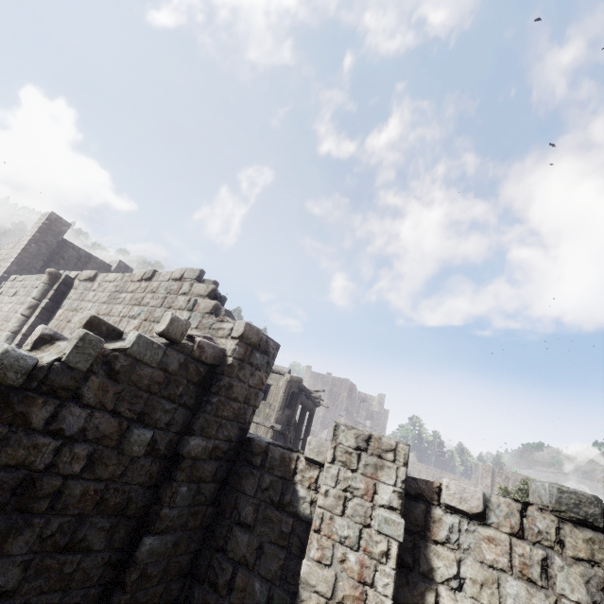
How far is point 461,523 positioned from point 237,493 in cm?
379

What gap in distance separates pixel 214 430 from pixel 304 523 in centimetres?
220

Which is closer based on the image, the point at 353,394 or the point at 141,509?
the point at 141,509

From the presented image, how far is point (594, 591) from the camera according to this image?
4.04 meters

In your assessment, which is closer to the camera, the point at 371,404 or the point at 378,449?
the point at 378,449

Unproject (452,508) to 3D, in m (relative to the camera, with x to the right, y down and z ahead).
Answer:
(2.36, 3.24, 4.74)

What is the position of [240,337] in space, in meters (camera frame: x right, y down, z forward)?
(-1.20, 0.72, 5.90)

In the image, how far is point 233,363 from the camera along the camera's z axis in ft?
18.9

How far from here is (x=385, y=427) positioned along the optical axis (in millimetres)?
66546

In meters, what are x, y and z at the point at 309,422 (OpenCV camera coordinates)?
(0.55, 8.59, 21.47)

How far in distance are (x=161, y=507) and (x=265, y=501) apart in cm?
174

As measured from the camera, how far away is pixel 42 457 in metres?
3.64

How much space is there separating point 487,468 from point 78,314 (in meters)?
54.0

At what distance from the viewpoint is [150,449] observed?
15.6ft

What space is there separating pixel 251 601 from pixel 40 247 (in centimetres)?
2246

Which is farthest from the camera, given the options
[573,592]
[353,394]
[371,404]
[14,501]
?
[371,404]

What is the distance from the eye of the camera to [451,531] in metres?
4.65

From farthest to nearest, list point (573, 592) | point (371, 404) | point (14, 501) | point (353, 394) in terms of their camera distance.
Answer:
1. point (371, 404)
2. point (353, 394)
3. point (573, 592)
4. point (14, 501)

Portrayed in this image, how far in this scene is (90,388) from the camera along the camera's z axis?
4042mm

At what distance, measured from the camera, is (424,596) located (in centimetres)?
438

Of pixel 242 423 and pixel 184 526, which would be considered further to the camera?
pixel 242 423

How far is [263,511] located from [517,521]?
4037mm

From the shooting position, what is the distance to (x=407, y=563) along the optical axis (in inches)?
181
